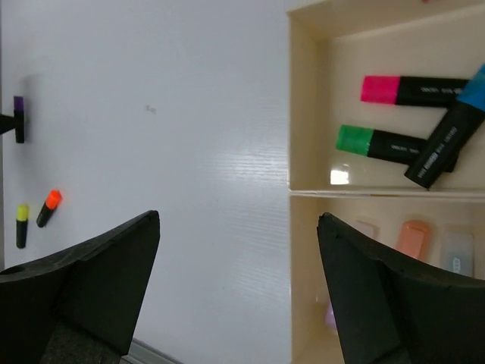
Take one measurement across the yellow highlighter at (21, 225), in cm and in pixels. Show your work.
Real span ~ 10.7 cm
Opposite edges: (21, 248), (22, 204)
Span in pixels = sqrt((22 - 21)**2 + (248 - 204)**2) = 44 px
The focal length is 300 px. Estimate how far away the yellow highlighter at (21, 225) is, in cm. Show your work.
Distance from the camera = focal length * real span / span in pixels = 300 * 10.7 / 44 = 73.0 cm
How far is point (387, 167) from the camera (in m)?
0.290
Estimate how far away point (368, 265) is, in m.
0.086
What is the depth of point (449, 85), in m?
0.253
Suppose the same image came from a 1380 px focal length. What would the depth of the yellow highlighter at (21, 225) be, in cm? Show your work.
Distance from the camera = focal length * real span / span in pixels = 1380 * 10.7 / 44 = 335.6 cm
